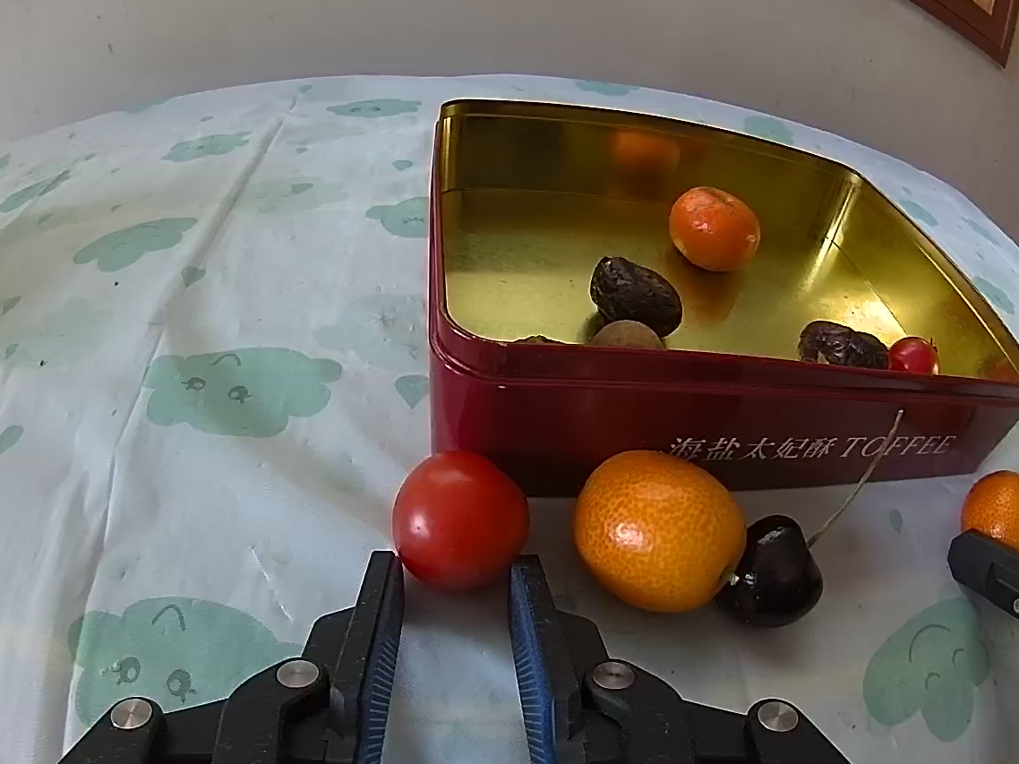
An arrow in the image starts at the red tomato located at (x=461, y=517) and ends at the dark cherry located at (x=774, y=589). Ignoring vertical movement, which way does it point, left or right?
right
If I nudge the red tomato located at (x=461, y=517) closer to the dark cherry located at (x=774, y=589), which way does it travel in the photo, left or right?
right
